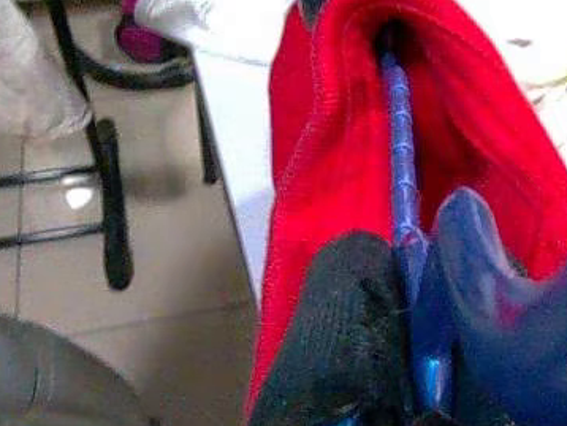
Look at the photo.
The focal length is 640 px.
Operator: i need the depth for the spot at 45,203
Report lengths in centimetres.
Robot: 119.8 cm
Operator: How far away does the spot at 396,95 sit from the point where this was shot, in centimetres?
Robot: 12.7 cm
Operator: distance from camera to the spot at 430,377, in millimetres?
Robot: 67 mm
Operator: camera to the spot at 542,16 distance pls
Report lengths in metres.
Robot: 0.368 m
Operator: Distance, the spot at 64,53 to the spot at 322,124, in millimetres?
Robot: 890 mm
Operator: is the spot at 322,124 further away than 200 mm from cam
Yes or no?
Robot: no
